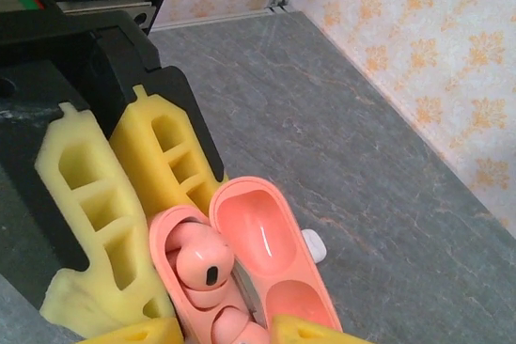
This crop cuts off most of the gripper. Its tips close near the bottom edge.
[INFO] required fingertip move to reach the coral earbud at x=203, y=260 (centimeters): 0.4 left, then 1.8 up, then 0.6 forward
